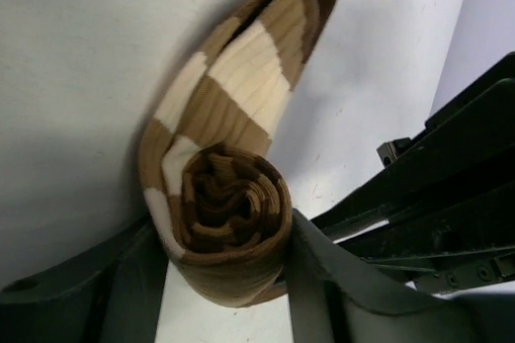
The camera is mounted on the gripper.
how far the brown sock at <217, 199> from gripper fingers ~0.7 inches
